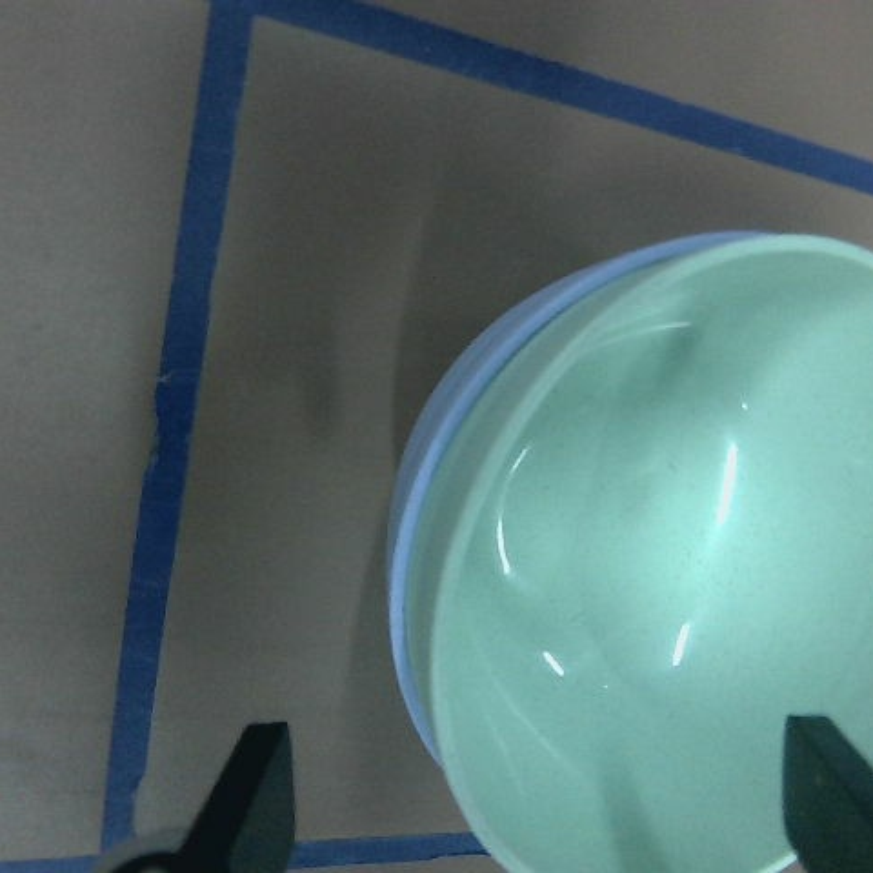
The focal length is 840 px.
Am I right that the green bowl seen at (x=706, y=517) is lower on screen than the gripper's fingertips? No.
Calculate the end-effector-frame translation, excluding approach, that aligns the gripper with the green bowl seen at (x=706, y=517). Right by 6.0 cm, up by 2.2 cm.
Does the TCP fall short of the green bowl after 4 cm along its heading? Yes.
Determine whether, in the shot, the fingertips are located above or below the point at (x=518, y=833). Above.
